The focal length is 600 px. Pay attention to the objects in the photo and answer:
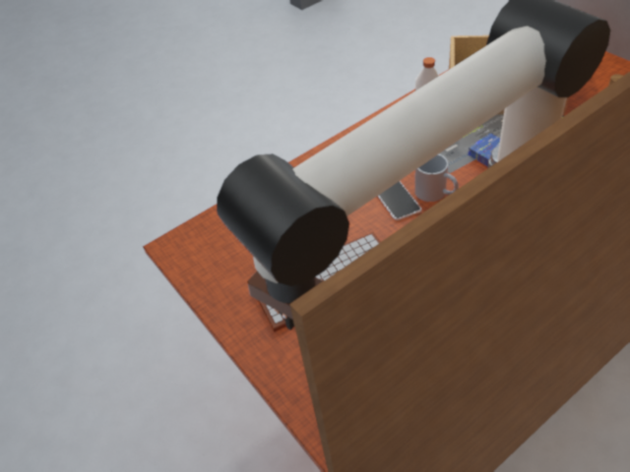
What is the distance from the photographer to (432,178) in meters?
1.360

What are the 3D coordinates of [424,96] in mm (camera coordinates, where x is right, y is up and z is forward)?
(136, 173, 742)

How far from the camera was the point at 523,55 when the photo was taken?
0.775 metres

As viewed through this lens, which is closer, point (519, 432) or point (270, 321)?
point (270, 321)

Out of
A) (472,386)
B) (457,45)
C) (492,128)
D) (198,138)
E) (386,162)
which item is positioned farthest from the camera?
(198,138)

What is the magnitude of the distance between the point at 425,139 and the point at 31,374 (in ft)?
5.960

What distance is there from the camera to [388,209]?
1.401 meters

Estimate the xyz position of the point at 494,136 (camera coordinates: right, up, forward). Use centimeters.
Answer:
(45.3, 25.2, 151.0)

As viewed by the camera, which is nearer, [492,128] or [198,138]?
[492,128]

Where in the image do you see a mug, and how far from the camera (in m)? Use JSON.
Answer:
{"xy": [433, 182], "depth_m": 1.368}

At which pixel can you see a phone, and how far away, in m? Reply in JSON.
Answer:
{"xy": [399, 202], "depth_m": 1.413}

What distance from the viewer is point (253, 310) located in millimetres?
1254

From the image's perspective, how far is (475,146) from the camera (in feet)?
4.895

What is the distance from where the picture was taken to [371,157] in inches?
27.58

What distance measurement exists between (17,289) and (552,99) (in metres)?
2.118

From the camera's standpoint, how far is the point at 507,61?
769 mm

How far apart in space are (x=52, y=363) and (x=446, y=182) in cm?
149.2

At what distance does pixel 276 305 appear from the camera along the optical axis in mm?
794

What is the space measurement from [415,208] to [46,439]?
4.494 ft
